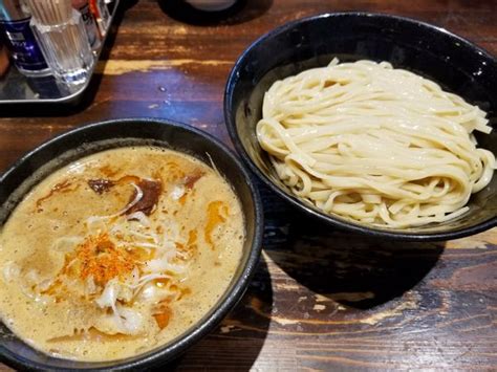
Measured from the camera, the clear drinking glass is 736 mm away.
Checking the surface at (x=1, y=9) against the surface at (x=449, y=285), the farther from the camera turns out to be the surface at (x=1, y=9).
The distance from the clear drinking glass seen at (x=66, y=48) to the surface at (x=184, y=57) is 129 mm.
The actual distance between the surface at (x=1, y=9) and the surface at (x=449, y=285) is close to 512 mm.
